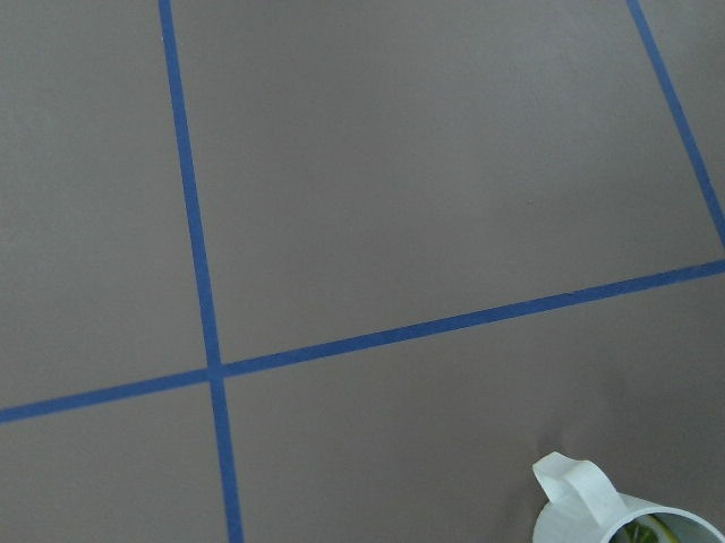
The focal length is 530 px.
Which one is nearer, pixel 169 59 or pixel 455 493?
pixel 455 493

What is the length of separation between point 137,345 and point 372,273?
7.06 inches

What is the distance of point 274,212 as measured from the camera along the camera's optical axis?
410 millimetres

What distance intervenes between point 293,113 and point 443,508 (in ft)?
1.050

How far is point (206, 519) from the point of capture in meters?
0.355

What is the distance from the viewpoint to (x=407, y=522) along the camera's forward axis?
1.171ft

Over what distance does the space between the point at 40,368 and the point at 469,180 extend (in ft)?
1.147

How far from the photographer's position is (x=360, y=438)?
370 millimetres

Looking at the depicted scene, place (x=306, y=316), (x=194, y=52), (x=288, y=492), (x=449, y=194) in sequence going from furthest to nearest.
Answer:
(x=194, y=52), (x=449, y=194), (x=306, y=316), (x=288, y=492)

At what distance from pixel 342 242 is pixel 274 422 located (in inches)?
5.55

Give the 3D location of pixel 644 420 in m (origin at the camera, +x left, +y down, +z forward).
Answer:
(-0.200, 0.104, 0.375)

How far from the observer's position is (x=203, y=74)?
0.438m

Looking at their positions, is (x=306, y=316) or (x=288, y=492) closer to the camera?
(x=288, y=492)

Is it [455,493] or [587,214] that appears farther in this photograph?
[587,214]

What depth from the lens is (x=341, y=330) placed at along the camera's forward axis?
388mm

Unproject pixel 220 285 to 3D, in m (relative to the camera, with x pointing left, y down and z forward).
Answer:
(0.107, 0.008, 0.395)

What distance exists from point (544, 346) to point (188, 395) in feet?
0.851

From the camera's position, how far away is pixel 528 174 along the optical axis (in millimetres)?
420

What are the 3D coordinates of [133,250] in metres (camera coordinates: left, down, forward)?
(0.175, -0.018, 0.401)

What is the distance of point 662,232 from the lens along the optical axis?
1.342 ft

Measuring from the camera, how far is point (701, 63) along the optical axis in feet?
1.463

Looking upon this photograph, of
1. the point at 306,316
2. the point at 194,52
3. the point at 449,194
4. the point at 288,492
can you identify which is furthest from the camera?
the point at 194,52

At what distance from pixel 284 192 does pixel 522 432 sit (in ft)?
0.824
